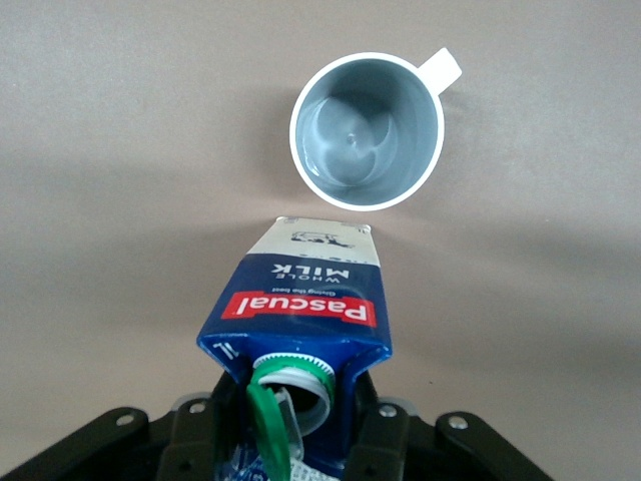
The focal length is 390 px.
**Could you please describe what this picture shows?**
A black gripper is at a blue Pascual whole milk carton with its green cap open, and a white mug stands just beyond it on a plain surface.

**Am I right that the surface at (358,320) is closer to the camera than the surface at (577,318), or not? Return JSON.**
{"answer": true}

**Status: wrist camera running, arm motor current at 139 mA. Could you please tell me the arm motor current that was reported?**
139 mA

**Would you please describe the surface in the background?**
It is a plain, smooth-looking surface in a greyish-beige colour.

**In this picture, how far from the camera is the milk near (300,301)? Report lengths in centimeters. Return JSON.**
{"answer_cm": 15.1}

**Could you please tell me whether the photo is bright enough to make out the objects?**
Yes, the lighting is soft but bright enough to see the objects clearly, with some faint shadows.

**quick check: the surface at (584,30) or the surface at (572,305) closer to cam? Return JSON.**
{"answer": "surface at (584,30)"}

